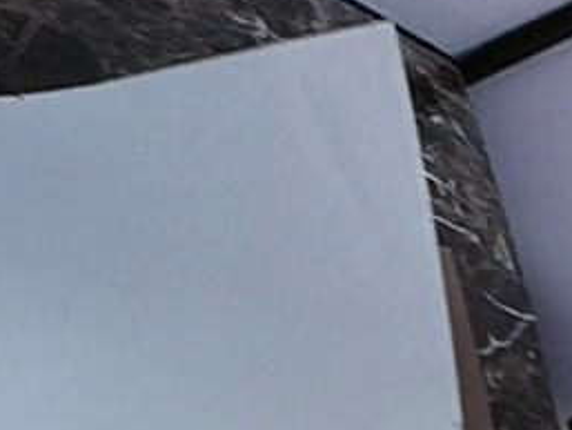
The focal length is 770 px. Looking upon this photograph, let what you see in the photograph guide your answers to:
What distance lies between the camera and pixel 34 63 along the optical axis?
37.1 cm

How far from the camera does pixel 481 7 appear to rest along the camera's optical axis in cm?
81.2

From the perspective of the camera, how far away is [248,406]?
35.8 centimetres

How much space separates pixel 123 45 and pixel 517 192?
585 mm

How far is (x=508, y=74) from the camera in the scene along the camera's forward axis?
0.908 meters

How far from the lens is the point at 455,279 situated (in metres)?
0.645

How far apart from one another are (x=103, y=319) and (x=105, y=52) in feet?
0.529

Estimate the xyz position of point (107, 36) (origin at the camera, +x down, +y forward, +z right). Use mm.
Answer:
(-103, 421, -100)

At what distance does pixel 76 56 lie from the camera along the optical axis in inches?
15.59

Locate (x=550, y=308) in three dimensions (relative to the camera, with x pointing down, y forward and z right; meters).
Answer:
(0.102, 0.834, 0.303)

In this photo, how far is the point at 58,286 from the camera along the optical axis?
0.325m

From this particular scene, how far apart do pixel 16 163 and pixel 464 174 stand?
1.681 feet

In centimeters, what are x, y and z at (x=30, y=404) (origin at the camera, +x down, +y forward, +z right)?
(7.7, 29.3, -10.4)

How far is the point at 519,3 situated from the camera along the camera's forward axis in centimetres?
81.8

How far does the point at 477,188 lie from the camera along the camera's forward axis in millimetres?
766
